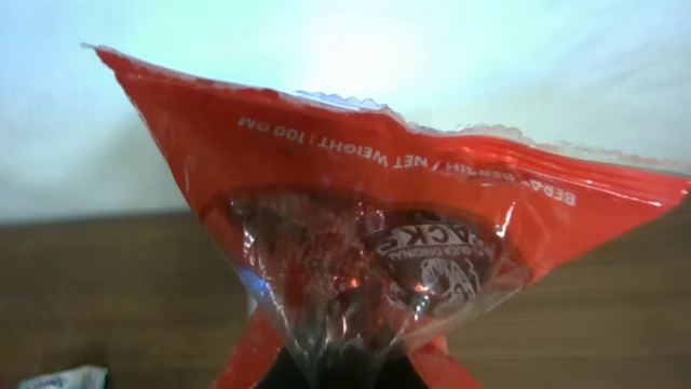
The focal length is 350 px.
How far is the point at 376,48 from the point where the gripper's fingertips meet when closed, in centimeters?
16.6

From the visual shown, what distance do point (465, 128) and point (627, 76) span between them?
102mm

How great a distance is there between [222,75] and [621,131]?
0.29 m

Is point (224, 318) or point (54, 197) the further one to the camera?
point (54, 197)

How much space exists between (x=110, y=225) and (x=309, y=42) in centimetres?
30.0

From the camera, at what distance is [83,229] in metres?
0.36

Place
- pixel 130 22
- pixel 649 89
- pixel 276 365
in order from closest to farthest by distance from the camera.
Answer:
pixel 276 365 → pixel 130 22 → pixel 649 89

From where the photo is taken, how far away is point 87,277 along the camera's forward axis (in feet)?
1.09

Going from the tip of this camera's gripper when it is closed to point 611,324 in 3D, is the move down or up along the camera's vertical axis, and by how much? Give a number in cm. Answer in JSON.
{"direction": "down", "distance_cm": 6.1}

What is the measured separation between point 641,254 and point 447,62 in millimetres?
226

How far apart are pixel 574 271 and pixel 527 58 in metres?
0.17

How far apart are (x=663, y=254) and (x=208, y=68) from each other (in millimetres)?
365

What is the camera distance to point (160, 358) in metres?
0.28

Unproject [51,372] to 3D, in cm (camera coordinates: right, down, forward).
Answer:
(-24.1, 14.8, 28.7)

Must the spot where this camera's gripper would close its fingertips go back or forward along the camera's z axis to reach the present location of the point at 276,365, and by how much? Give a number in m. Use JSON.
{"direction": "back", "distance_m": 0.033}

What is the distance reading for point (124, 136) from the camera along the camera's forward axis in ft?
0.90

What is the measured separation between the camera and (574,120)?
0.833 ft

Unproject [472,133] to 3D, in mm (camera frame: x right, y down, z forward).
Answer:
(99, -45, 266)

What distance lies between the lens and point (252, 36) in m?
0.20

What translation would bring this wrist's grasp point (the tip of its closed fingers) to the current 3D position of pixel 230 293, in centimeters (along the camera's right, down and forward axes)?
(-9.7, 5.2, 21.0)

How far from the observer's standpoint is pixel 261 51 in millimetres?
210

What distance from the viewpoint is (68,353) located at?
11.56 inches

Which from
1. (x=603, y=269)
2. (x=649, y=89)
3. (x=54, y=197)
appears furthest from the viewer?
(x=54, y=197)

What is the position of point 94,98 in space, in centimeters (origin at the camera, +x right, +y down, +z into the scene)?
(-17.1, -6.5, 24.0)

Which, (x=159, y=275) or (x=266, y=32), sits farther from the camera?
(x=159, y=275)

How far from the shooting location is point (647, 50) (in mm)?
206

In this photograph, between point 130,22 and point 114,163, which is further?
point 114,163
